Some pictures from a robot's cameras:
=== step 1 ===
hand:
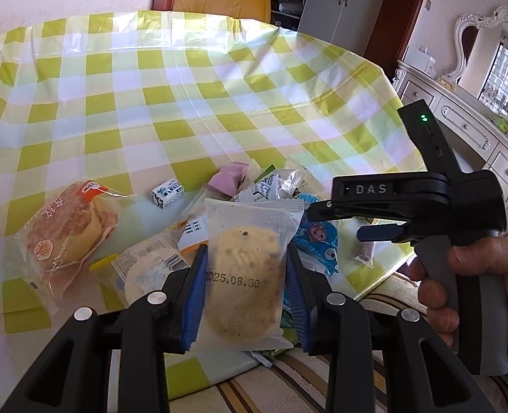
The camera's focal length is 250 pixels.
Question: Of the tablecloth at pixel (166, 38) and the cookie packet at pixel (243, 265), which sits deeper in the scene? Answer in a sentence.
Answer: My answer is the tablecloth.

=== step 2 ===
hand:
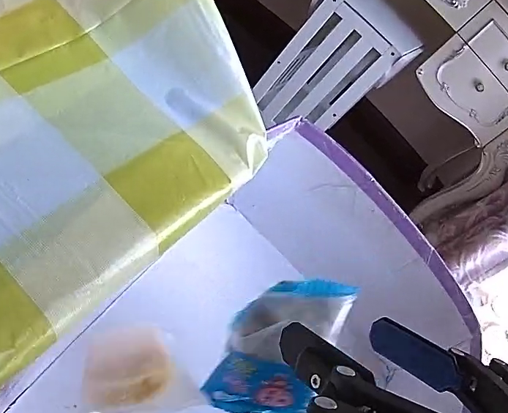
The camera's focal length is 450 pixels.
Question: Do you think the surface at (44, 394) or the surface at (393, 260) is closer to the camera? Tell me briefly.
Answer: Closer: the surface at (44, 394)

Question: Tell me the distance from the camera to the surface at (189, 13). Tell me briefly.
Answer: About 223 mm.

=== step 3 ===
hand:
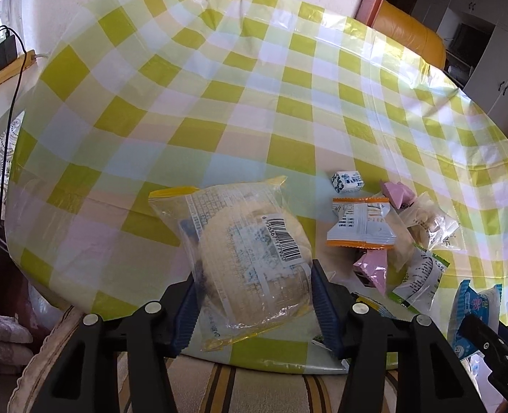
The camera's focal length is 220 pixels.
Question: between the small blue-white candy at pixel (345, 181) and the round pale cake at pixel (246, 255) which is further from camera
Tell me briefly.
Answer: The small blue-white candy.

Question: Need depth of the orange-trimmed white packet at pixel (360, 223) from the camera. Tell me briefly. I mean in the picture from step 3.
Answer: 169 mm, roughly.

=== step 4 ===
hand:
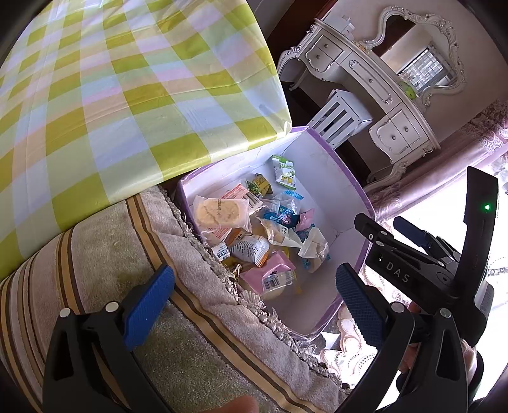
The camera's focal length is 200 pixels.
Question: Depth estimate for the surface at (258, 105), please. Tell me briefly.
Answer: 269 mm, roughly.

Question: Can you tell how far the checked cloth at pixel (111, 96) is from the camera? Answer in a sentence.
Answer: It's 163 mm away.

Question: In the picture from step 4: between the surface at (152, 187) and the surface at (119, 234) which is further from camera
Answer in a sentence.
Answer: The surface at (152, 187) is further away.

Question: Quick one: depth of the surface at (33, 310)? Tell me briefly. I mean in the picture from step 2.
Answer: Approximately 133 mm.

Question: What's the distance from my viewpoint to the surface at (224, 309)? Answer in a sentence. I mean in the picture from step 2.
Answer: The surface at (224, 309) sits about 343 mm away.

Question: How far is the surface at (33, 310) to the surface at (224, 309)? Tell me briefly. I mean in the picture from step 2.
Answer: 221 mm

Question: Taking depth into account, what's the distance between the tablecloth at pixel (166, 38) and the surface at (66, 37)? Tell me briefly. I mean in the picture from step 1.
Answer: Straight line: 234 mm.

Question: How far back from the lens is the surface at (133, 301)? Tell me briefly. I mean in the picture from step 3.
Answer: About 140 mm from the camera.

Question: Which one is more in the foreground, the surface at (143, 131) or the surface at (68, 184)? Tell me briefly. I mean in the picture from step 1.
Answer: The surface at (68, 184), by the look of it.

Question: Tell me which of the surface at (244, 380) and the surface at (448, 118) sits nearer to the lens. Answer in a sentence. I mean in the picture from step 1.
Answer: The closer one is the surface at (244, 380).

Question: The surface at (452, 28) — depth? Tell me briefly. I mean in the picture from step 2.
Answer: About 1067 mm from the camera.

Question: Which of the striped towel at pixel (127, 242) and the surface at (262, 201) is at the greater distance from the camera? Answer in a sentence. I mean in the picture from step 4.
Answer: It would be the surface at (262, 201).

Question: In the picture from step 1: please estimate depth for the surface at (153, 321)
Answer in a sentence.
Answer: It's roughly 66 mm from the lens.

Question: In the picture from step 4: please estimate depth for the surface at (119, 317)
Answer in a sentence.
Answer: The camera is 57 mm from the surface at (119, 317).

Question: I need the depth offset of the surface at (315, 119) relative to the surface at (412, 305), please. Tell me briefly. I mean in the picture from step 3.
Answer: by 145 mm

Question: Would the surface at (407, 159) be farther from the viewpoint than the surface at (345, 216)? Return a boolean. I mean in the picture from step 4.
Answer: True

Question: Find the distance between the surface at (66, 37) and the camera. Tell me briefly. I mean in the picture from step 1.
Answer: Approximately 312 mm.

